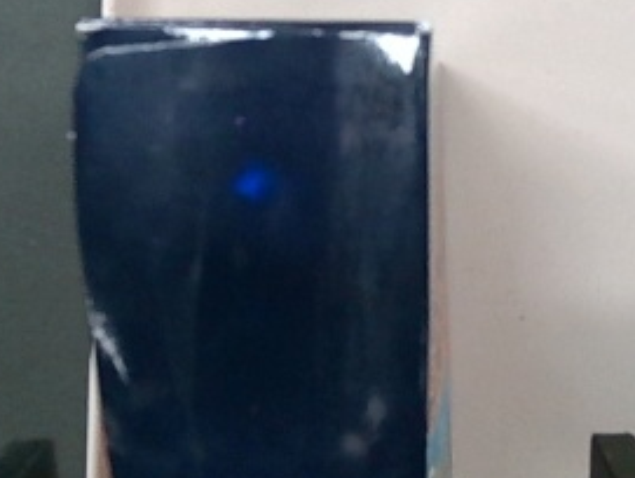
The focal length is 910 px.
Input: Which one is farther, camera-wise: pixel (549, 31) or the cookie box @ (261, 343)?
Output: My answer is pixel (549, 31).
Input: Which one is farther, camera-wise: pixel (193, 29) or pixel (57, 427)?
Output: My answer is pixel (57, 427).
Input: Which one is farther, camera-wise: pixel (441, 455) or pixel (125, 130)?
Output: My answer is pixel (441, 455).
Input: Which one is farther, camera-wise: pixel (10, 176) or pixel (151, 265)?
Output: My answer is pixel (10, 176).
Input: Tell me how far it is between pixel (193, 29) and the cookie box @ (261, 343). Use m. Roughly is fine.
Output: My estimate is 0.05 m.
